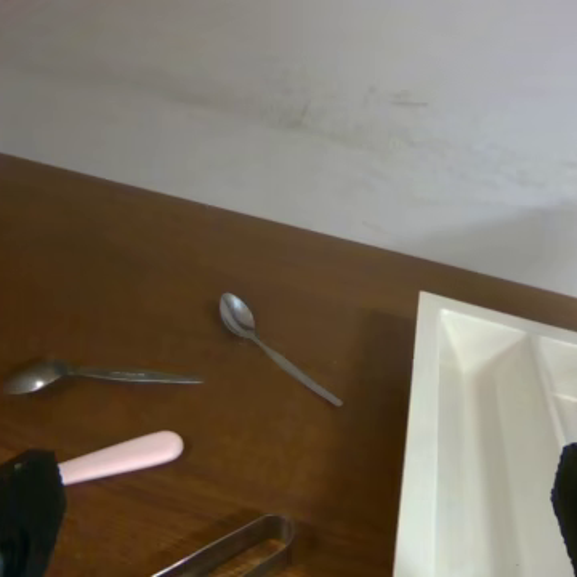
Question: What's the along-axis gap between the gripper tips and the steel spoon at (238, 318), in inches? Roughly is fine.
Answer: around 12 inches

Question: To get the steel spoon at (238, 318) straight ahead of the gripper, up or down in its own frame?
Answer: down

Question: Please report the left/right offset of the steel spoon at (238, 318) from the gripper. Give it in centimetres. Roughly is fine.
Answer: 6 centimetres left

